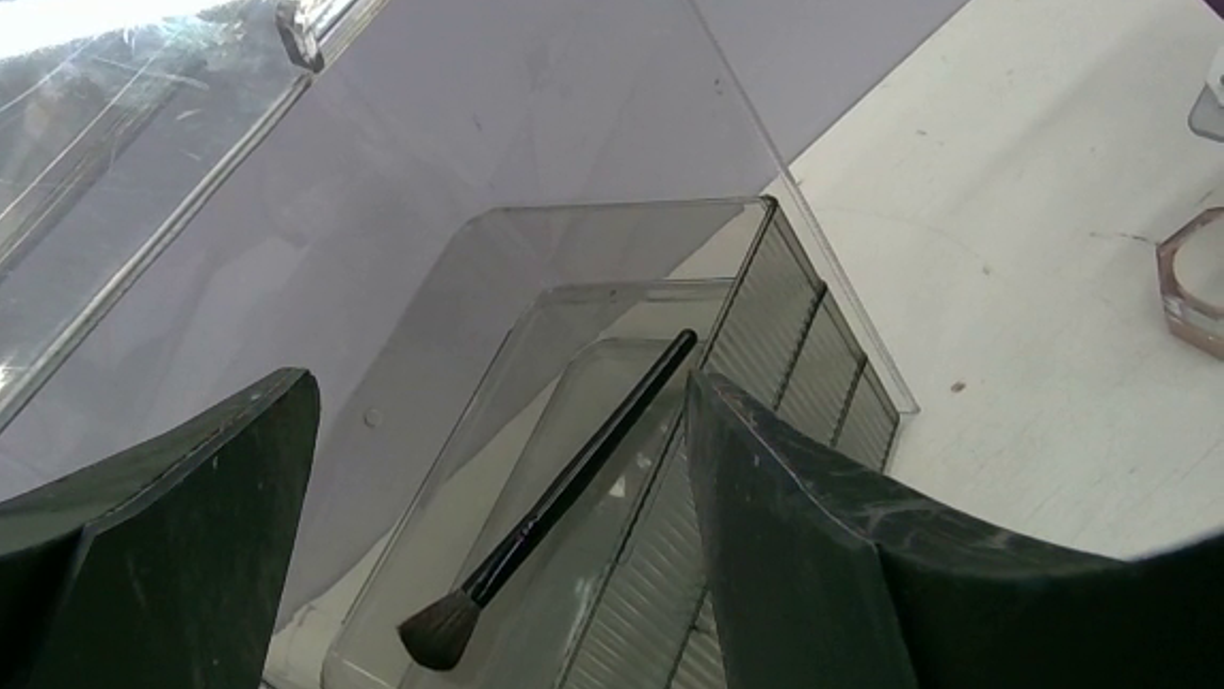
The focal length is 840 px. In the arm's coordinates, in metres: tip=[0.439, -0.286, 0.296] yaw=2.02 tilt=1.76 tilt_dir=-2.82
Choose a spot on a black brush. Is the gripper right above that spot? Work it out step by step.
Black brush: pixel (564, 491)
Going straight down, the gripper lands: below the picture
Error right in the picture ≈ -0.077 m
Error up in the picture ≈ 0.117 m
Picture right, in the arm's axes = (cos(yaw), sin(yaw)) = (cos(2.02), sin(2.02)) = (-0.434, 0.901)
Picture up, in the arm's axes = (-sin(yaw), cos(yaw)) = (-0.901, -0.434)
Move = error right · picture right + error up · picture up = -0.077 · (-0.434, 0.901) + 0.117 · (-0.901, -0.434) = (-0.072, -0.120) m
Goal = tip + move = (0.439, -0.286) + (-0.072, -0.120) = (0.367, -0.406) m
Length of the move = √((-0.072)² + (-0.120)²) = 0.140 m
Lined up (within 0.02 m)? 0.140 ≥ 0.02, so no
